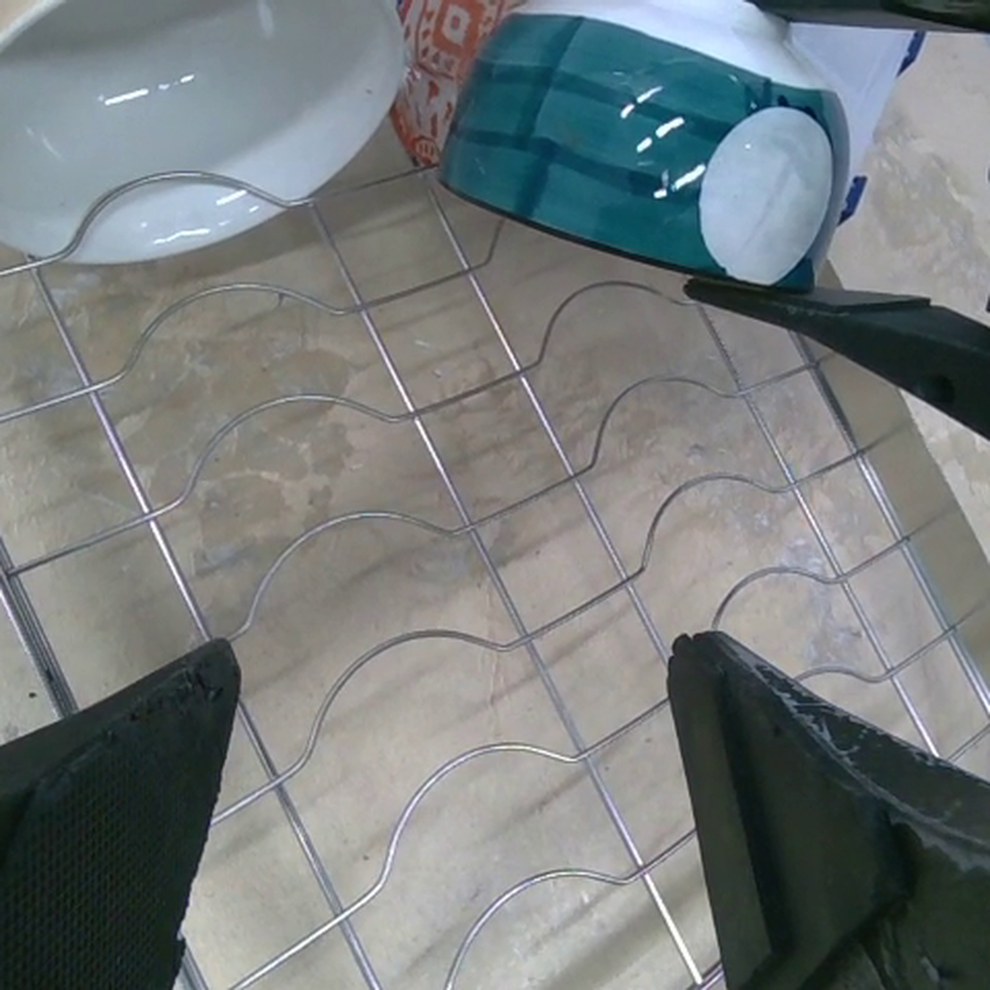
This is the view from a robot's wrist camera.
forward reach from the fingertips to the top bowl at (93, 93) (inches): 6.0
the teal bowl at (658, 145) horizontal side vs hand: right
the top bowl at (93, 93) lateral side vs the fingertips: left
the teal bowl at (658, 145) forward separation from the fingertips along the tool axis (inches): 4.6
